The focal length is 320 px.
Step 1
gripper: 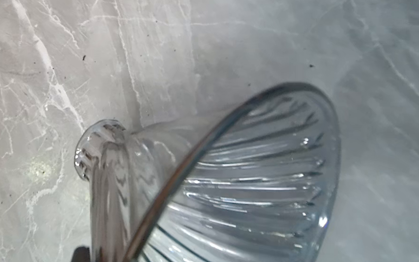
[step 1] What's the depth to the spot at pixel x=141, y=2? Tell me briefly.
It's 168 millimeters away.
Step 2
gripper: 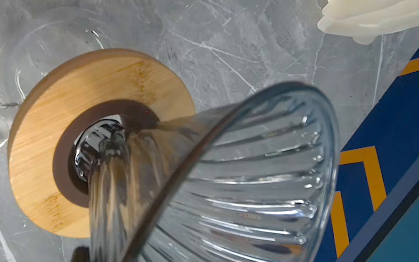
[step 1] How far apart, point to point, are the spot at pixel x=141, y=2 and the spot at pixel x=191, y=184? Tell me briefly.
My estimate is 95 millimeters.
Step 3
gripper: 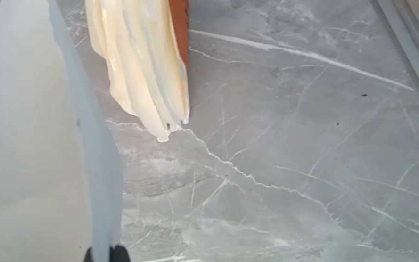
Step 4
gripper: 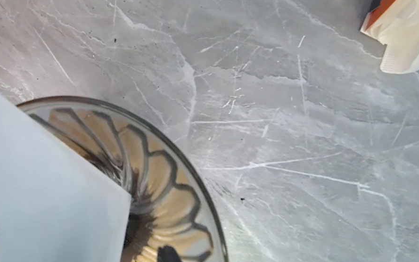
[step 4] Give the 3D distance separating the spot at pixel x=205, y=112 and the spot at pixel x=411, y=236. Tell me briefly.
192 millimeters
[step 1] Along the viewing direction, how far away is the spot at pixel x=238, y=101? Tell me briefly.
I'd estimate 166 millimeters.
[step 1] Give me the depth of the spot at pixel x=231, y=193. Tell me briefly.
I'd say 164 millimeters.
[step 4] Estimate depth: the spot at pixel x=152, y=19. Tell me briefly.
Looks like 289 millimeters.
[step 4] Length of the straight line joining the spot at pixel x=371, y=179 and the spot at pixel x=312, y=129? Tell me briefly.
My estimate is 60 millimeters.
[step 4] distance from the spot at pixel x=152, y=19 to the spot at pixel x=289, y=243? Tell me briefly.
That's roughly 220 millimeters.
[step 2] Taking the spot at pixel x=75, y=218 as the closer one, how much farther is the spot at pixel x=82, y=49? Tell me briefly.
Roughly 80 millimeters.
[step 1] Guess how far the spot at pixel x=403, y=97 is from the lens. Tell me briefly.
Approximately 160 millimeters.
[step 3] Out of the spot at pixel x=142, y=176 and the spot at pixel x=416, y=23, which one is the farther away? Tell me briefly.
The spot at pixel x=416, y=23 lies farther out.
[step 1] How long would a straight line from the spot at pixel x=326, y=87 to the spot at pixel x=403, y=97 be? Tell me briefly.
~27 millimeters
